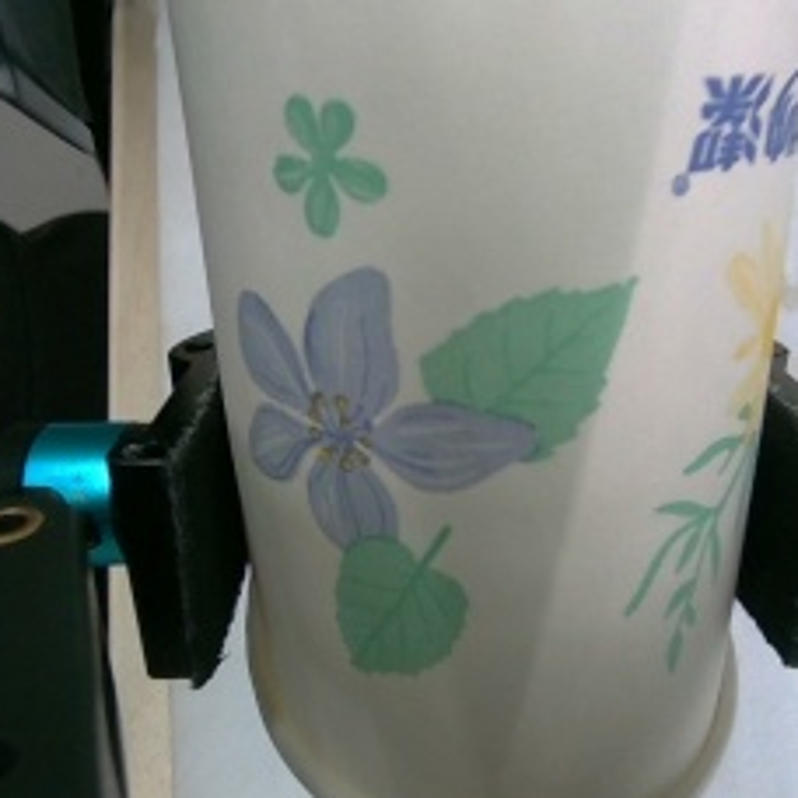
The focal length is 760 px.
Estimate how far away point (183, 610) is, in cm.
8.5
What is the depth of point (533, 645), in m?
0.07
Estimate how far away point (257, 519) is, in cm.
8.3
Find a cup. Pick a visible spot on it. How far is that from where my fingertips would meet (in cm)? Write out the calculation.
Where the fingertips would meet: pixel (469, 463), depth ≈ 11.2 cm
Cup: pixel (495, 169), depth ≈ 5.7 cm
Ahead = object depth − fingertip depth = 5.7 − 11.2 = -5.5 cm
Right of the fingertips ≈ -0.2 cm
Down from the fingertips ≈ -2.5 cm
Distance = √(ahead² + right² + down²) = √((-5.5)² + (-0.2)² + (-2.5)²) = 6.0 cm
